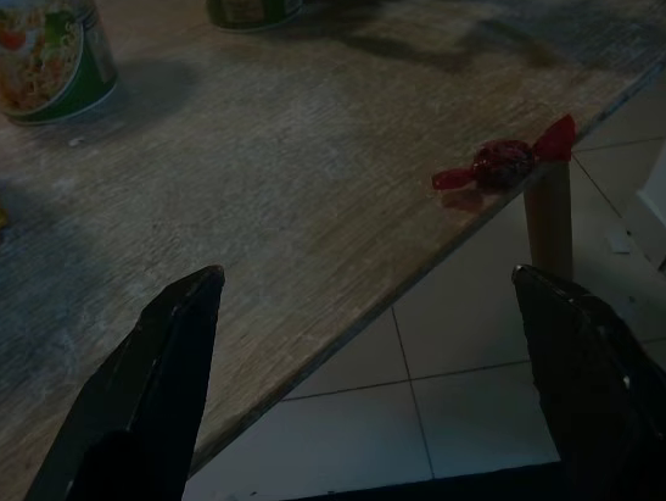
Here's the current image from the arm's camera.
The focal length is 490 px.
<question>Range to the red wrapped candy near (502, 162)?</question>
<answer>218 millimetres</answer>
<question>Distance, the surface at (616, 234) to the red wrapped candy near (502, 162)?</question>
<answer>845 millimetres</answer>
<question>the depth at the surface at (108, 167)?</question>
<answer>247 millimetres</answer>
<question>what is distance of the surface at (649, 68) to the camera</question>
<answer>261 millimetres</answer>
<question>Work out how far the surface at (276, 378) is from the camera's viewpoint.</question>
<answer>176 millimetres</answer>
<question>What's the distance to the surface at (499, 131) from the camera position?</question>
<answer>242 millimetres</answer>
